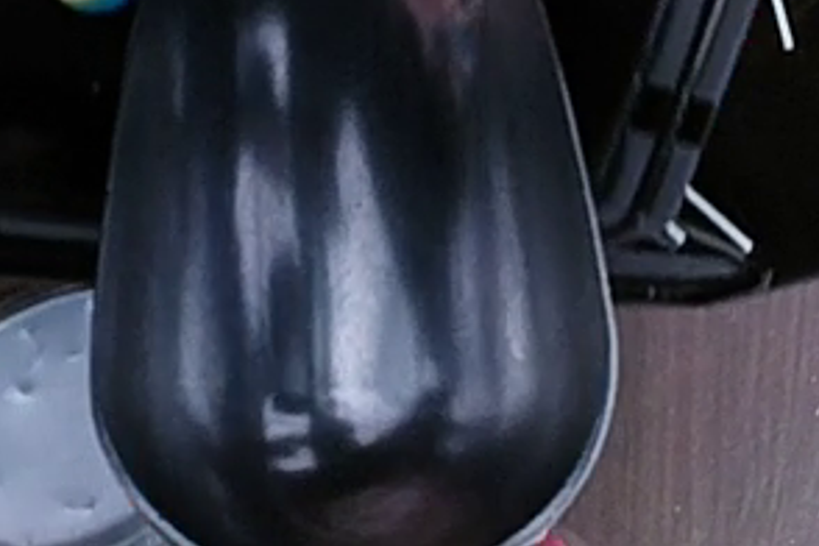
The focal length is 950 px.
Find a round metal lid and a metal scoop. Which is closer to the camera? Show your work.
Round metal lid: at (23, 500), depth ≈ 21.2 cm
Metal scoop: at (357, 318), depth ≈ 9.5 cm
Compare the depths: 9.5 < 21.2
Answer: metal scoop
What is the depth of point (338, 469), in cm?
9.0
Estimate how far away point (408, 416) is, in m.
0.09
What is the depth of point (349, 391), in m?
0.09
